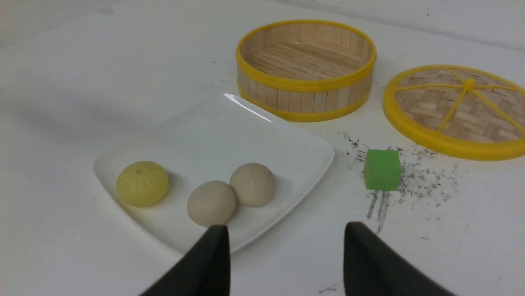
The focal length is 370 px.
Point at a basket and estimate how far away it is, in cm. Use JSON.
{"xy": [307, 58], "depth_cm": 64.6}
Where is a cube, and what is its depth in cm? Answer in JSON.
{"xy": [382, 163], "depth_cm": 42.9}
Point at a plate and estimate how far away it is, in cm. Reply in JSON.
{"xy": [223, 135], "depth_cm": 52.7}
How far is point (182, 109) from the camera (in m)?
0.585
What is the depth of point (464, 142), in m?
0.476
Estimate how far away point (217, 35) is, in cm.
79.4
